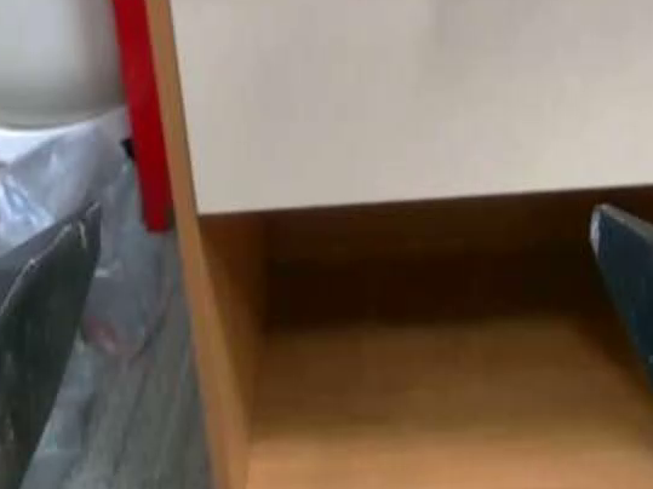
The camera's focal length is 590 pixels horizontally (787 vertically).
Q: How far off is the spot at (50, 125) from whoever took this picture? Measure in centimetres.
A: Depth: 92.5 centimetres.
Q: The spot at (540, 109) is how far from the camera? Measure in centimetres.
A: 30.6 centimetres.
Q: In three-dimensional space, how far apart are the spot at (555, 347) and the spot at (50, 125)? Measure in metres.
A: approx 0.781 metres
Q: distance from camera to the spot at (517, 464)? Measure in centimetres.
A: It's 48.3 centimetres away.
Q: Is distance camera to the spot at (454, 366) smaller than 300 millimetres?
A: No
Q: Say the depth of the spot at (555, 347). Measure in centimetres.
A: Somewhere near 57.0 centimetres.
